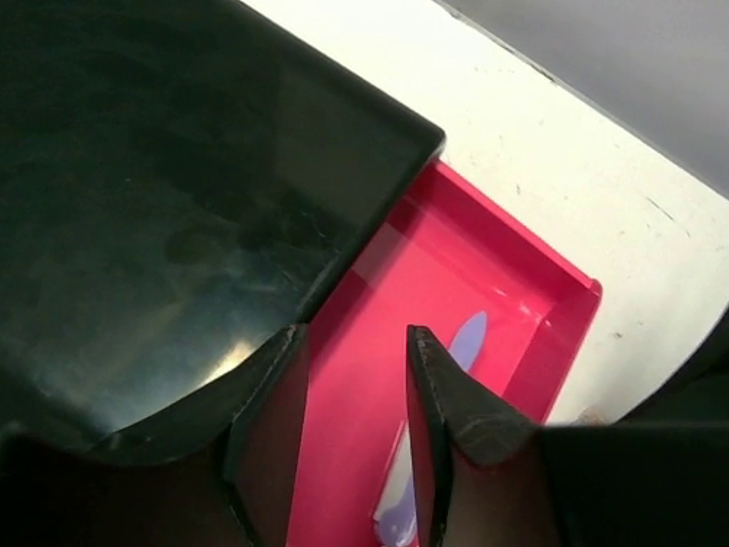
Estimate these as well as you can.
- far object point 652,255 vs point 313,429: Point 652,255
- point 665,211 depth from viewpoint: 46.5 centimetres
- range to point 408,96: 46.1 centimetres
- camera range to point 533,217: 43.8 centimetres
- point 527,89 distance from lens: 49.0 centimetres
- distance from point 527,89 to point 652,255: 17.5 centimetres
